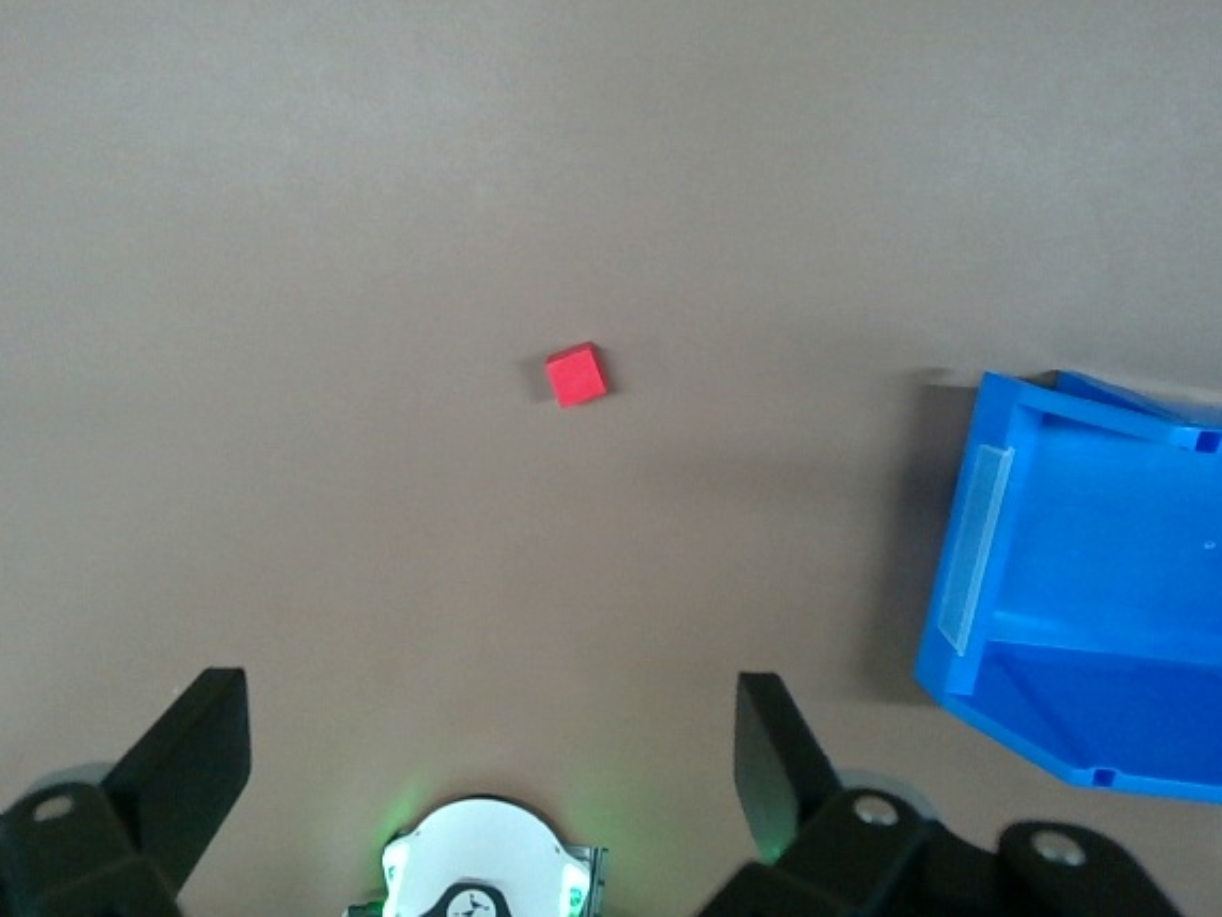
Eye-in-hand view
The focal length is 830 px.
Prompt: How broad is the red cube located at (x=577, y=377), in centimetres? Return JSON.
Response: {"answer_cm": 3.9}

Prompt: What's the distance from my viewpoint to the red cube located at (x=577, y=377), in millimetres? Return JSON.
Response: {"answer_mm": 598}

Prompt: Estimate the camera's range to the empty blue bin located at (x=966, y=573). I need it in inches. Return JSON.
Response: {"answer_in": 23.0}

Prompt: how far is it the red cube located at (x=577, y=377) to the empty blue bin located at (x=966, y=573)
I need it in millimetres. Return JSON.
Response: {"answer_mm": 310}

